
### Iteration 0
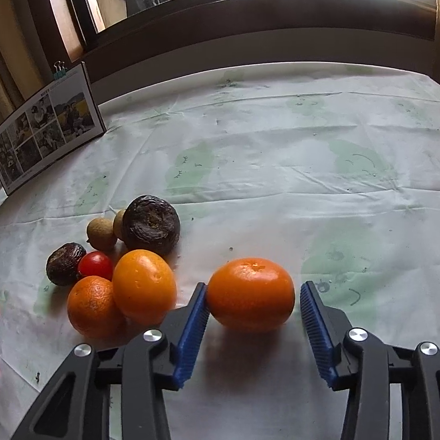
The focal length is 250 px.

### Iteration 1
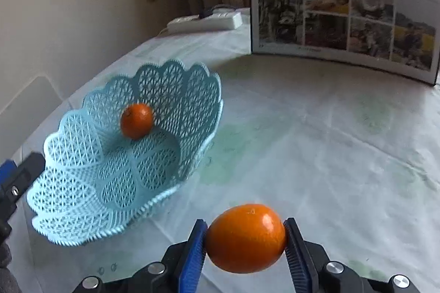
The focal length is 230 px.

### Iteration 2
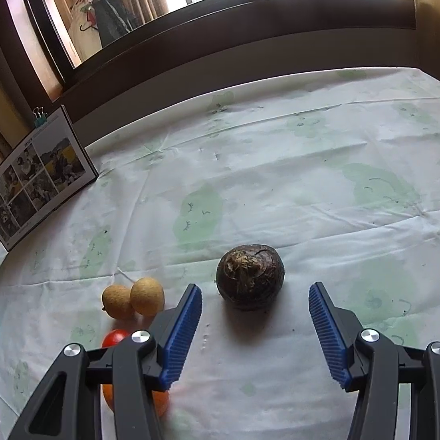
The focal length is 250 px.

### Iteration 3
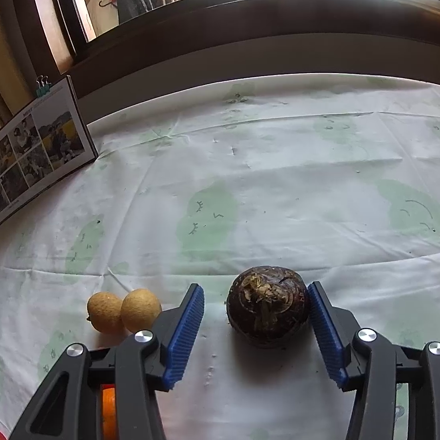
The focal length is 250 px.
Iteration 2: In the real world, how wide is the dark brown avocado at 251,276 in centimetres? 3.8
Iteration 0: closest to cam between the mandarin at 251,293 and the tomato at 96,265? mandarin
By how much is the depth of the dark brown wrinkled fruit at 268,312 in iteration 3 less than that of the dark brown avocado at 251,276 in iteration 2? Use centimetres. 2.6
